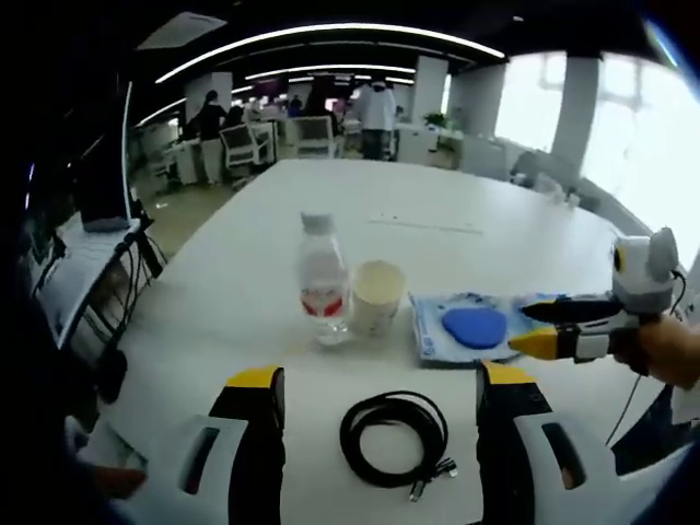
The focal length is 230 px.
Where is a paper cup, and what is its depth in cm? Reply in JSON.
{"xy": [380, 281], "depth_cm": 27.4}
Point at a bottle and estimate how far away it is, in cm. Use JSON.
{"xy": [324, 276], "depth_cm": 21.2}
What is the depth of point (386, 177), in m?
0.807
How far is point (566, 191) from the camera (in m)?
1.648
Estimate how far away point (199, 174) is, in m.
2.679
